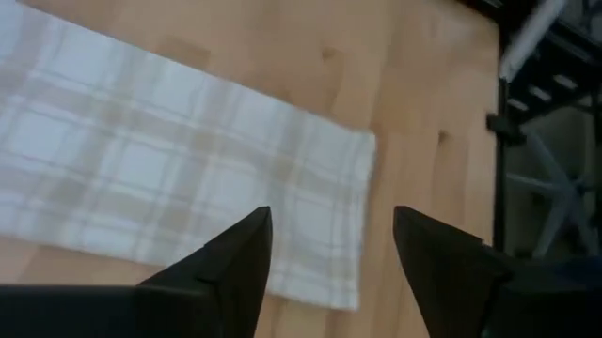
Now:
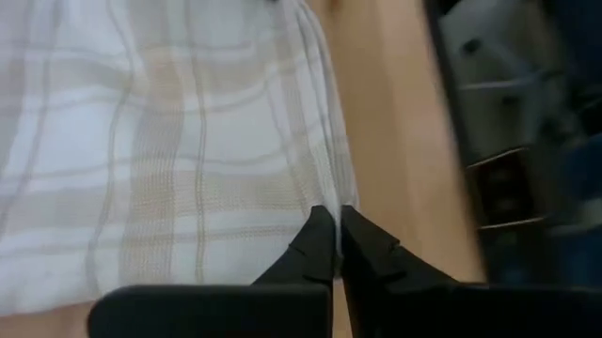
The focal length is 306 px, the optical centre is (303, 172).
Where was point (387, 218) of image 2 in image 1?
hidden
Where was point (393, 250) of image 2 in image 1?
on the gripper
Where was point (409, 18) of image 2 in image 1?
[485, 161]
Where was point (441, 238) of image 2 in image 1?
hidden
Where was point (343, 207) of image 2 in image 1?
on the gripper
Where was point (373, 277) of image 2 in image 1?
on the gripper
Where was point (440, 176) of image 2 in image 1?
hidden
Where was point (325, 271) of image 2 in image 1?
on the gripper
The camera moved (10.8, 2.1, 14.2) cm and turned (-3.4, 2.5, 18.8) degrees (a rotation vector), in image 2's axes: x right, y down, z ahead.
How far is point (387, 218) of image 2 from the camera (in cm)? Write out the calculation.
Match in image 1: hidden, so can't triangulate
Depth by eye ≈ 18.9 cm
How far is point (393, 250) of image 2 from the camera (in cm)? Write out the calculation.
Match in image 1: it moves with the camera, so can't triangulate
Depth by eye ≈ 7.2 cm
